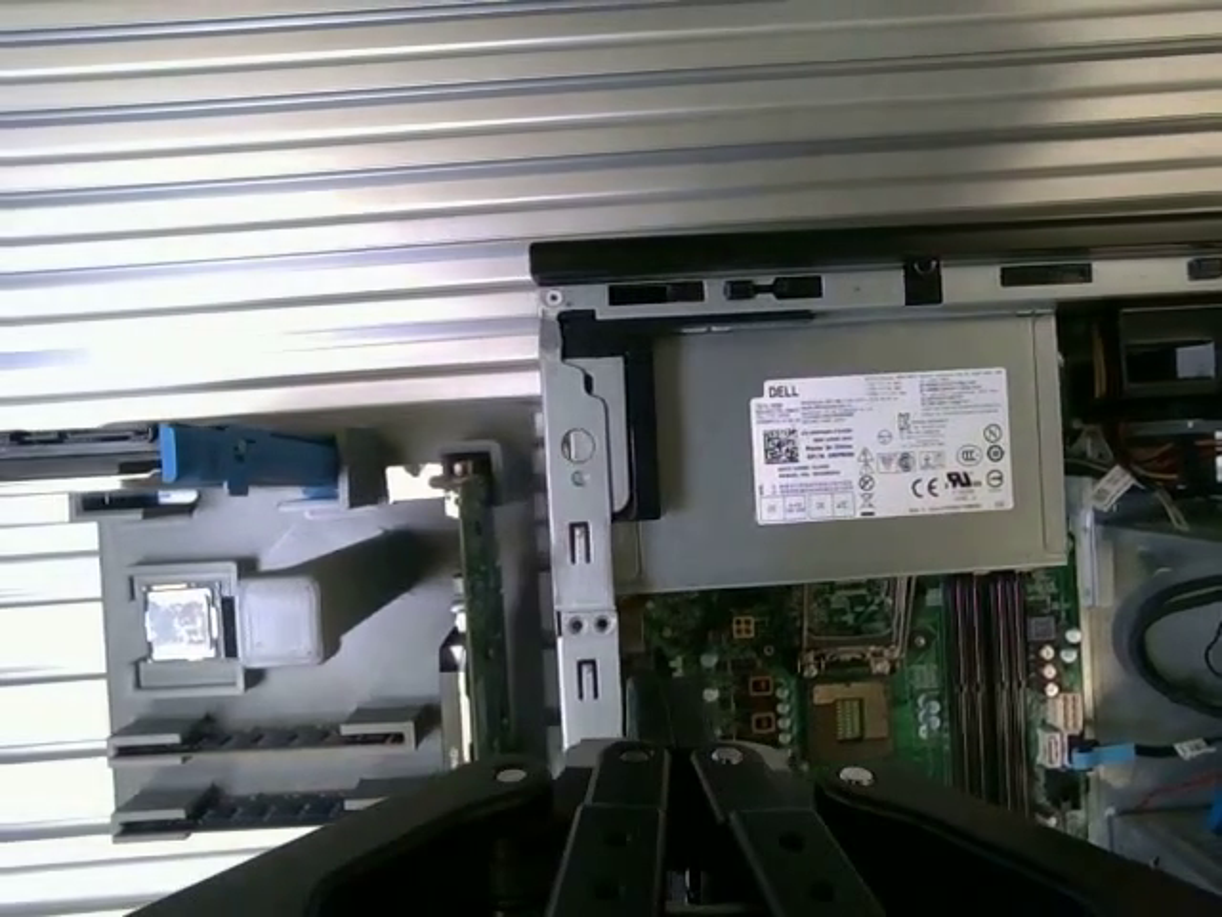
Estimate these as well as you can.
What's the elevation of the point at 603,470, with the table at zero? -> Approx. 16.8 centimetres
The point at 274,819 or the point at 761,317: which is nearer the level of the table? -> The point at 274,819
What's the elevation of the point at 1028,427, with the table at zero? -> Approx. 15.1 centimetres
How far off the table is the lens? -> Approx. 37.6 centimetres
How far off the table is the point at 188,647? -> Approx. 1.9 centimetres
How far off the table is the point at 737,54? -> Approx. 0.0 centimetres
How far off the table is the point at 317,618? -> Approx. 14.2 centimetres
